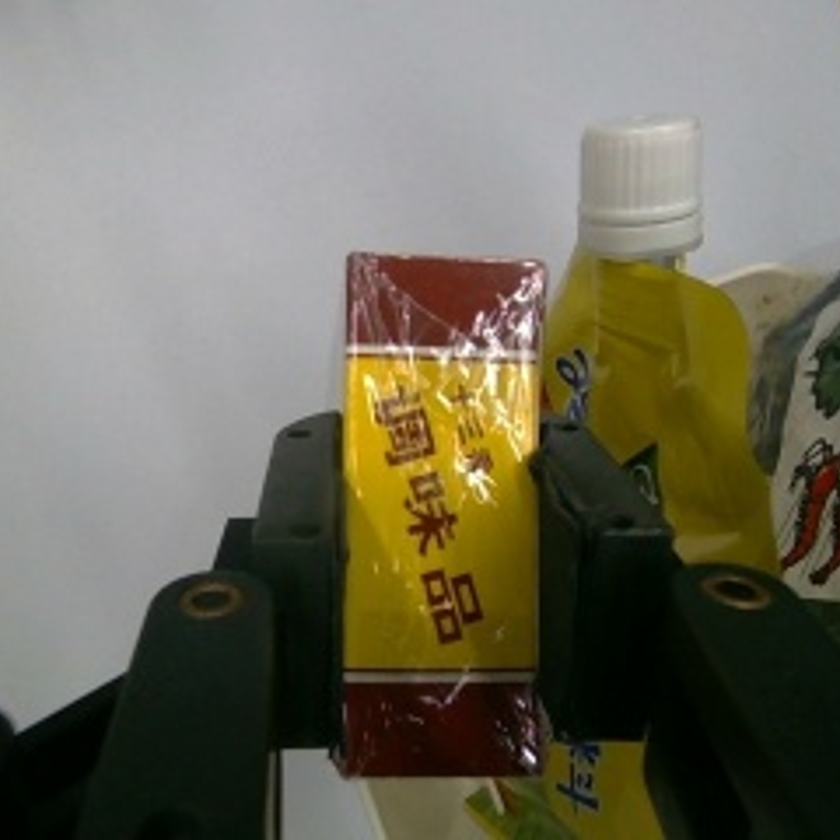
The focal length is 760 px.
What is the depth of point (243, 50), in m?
0.342
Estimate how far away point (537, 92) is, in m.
0.353
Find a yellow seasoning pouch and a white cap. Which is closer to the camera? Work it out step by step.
Yellow seasoning pouch: pixel (446, 313), depth ~ 9.5 cm
White cap: pixel (642, 148), depth ~ 12.2 cm
Depths: 9.5 < 12.2
Closer: yellow seasoning pouch
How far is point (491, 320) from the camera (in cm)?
9.5
